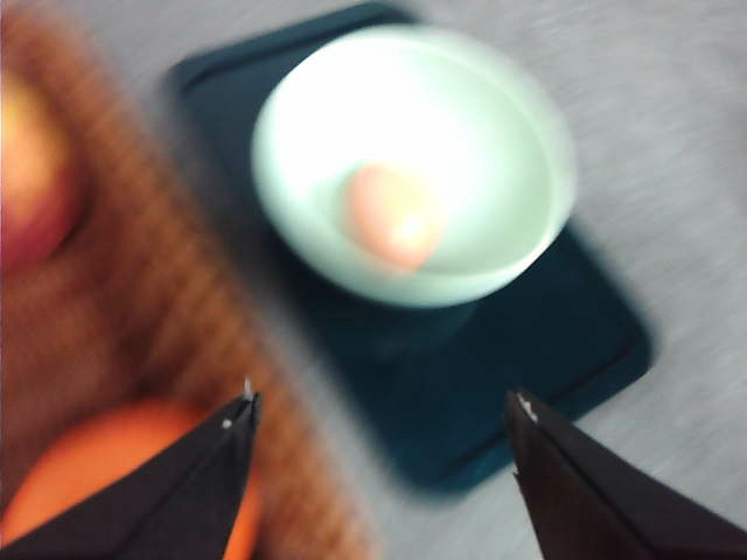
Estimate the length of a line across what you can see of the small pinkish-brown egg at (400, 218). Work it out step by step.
True size ≈ 5.4 cm
Opposite edges: (347, 191), (440, 238)
Apparent size = √((440 − 347)² + (238 − 191)²) = 104 px
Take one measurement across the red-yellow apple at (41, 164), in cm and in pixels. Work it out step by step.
True size ≈ 6.8 cm
Opposite edges: (40, 260), (42, 93)
Apparent size = √((42 − 40)² + (260 − 93)²) = 167 px
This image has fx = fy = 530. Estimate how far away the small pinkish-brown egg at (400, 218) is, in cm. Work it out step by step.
Distance from the camera = focal length × true size ÷ apparent size = 530 × 5.4 ÷ 104 = 27.5 cm
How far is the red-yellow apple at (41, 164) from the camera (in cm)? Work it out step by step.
Distance from the camera = focal length × true size ÷ apparent size = 530 × 6.8 ÷ 167 = 21.6 cm
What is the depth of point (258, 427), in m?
0.188
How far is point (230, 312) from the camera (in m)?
0.193
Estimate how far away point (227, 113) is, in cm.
29.1
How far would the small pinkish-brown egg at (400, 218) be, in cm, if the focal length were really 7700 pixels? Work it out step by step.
Distance from the camera = focal length × true size ÷ apparent size = 7700 × 5.4 ÷ 104 = 399.8 cm
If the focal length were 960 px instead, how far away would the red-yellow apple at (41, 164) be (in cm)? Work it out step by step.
Distance from the camera = focal length × true size ÷ apparent size = 960 × 6.8 ÷ 167 = 39.1 cm
